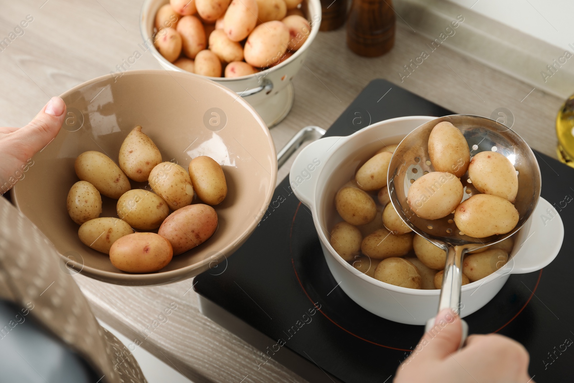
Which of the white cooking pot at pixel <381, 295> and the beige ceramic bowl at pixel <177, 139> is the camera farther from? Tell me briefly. The beige ceramic bowl is more distant.
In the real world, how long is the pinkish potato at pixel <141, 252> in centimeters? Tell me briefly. Somewhere around 5.6 centimetres.
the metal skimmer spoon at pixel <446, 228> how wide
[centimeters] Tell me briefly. About 14.1 centimetres across.
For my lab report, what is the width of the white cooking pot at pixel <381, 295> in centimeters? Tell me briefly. About 19.1 centimetres, judging by the image.
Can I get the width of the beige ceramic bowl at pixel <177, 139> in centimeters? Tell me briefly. The beige ceramic bowl at pixel <177, 139>: about 26.7 centimetres.
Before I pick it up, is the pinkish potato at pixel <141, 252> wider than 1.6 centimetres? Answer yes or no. yes
